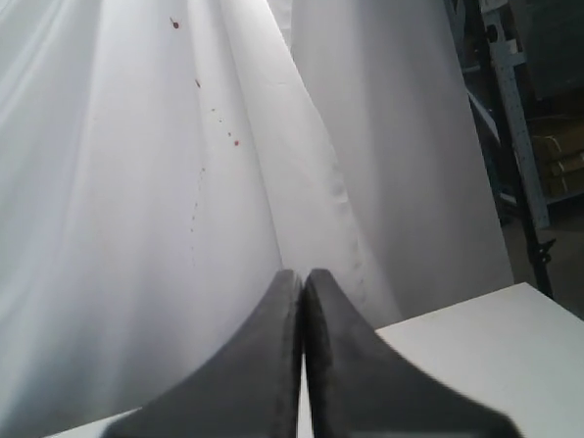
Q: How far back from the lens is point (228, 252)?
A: Roughly 92 centimetres.
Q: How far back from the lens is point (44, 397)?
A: Roughly 99 centimetres.
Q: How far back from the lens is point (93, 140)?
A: Roughly 91 centimetres.
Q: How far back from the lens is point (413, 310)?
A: Roughly 92 centimetres.
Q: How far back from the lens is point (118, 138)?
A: Roughly 91 centimetres.
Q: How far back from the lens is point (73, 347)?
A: Roughly 97 centimetres.
